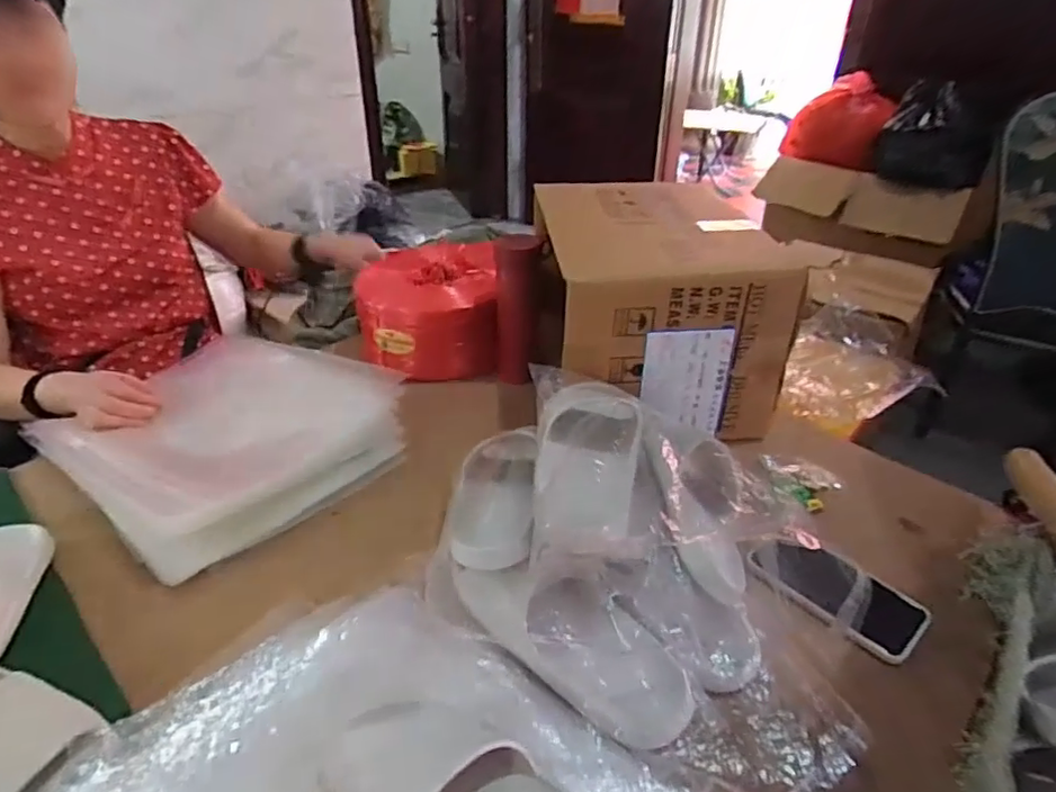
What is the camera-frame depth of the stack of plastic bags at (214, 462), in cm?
82.9
